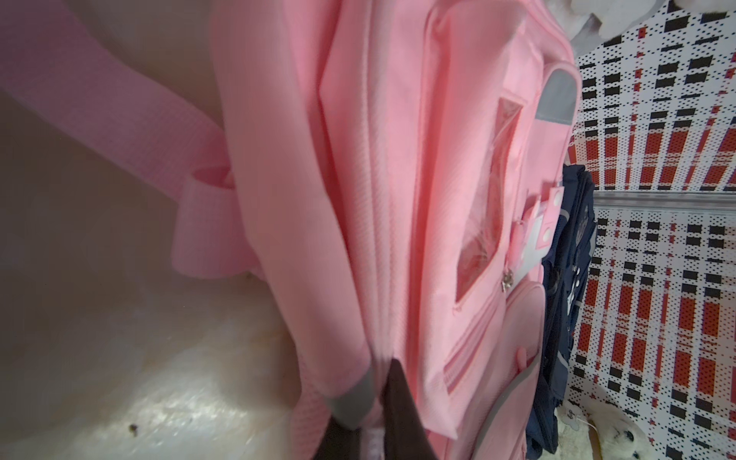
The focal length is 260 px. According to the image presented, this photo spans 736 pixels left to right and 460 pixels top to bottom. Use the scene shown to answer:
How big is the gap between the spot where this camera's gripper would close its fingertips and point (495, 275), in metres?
0.109

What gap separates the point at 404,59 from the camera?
0.254ft

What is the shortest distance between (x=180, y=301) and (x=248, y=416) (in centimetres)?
6.2

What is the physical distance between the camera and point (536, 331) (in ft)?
0.786

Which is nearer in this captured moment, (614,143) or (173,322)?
(173,322)

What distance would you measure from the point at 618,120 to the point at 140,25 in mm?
763

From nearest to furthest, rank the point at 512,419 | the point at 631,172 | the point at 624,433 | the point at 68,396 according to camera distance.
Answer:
1. the point at 68,396
2. the point at 512,419
3. the point at 624,433
4. the point at 631,172

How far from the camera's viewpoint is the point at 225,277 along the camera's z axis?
0.105 meters

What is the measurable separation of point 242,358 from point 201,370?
16mm

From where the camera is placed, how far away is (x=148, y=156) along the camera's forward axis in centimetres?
8.4

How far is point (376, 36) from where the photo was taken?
0.065 meters

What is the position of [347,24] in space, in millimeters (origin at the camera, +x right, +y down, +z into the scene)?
(-6, -48, 65)

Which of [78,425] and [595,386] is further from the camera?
[595,386]

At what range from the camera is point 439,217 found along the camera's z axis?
0.090 meters

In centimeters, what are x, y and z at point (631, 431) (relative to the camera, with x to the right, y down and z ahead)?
(54.3, 39.8, 53.4)

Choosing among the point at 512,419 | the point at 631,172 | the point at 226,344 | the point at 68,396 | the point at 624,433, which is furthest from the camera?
the point at 631,172

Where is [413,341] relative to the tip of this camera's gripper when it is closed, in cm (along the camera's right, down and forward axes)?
(1.7, -0.8, 0.8)

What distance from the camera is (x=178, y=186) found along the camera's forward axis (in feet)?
0.295

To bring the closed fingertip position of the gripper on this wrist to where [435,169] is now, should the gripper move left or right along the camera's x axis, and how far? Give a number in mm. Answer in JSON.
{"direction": "right", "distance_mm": 22}

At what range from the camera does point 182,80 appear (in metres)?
0.087

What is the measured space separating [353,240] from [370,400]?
0.134 feet

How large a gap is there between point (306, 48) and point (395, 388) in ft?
0.299

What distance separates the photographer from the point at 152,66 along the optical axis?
0.270 feet

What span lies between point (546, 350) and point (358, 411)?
40.9cm

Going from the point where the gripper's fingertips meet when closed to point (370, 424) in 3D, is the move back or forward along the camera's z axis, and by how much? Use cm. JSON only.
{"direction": "back", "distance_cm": 2.7}

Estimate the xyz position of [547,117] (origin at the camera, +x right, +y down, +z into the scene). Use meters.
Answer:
(0.132, -0.076, 0.191)

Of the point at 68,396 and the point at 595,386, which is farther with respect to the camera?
the point at 595,386
